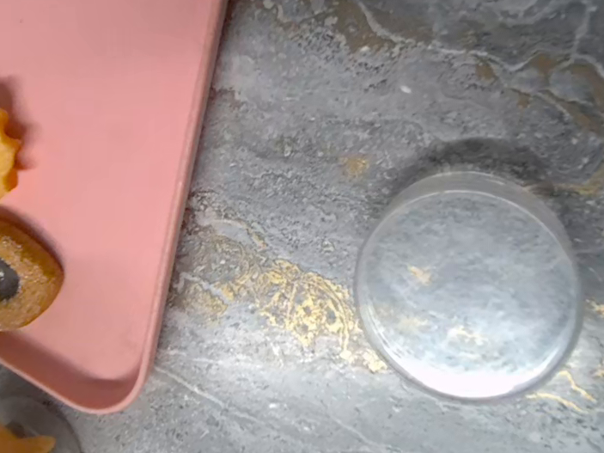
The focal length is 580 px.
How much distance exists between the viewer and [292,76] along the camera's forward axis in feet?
0.627

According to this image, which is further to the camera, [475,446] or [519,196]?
[475,446]

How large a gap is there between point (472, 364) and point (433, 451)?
36 millimetres

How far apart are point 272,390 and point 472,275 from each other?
0.289 ft

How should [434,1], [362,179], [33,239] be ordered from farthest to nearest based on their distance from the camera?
[33,239] → [362,179] → [434,1]

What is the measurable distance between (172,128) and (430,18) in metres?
0.096

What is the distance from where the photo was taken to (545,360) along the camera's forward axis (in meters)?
0.187

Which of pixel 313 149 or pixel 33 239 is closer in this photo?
pixel 313 149

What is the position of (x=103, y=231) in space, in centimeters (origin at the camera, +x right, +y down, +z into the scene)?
(-8.2, 0.2, 23.2)

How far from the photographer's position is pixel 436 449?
0.208 metres

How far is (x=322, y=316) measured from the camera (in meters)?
0.210

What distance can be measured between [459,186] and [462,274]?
2.8cm

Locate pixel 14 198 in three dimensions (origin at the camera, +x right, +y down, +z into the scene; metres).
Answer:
(-0.127, -0.012, 0.245)

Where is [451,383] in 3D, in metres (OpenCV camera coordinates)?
(0.049, 0.048, 0.198)

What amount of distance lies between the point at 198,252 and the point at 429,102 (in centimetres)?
10.1

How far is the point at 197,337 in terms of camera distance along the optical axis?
233 mm

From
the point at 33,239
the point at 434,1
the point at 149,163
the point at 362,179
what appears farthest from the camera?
the point at 33,239

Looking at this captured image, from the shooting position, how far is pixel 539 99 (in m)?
0.169

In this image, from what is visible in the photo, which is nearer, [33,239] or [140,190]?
[140,190]

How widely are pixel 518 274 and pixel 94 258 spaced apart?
163 mm

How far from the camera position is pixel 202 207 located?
0.216 m

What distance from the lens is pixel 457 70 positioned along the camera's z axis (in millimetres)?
174

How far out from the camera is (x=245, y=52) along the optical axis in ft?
0.638
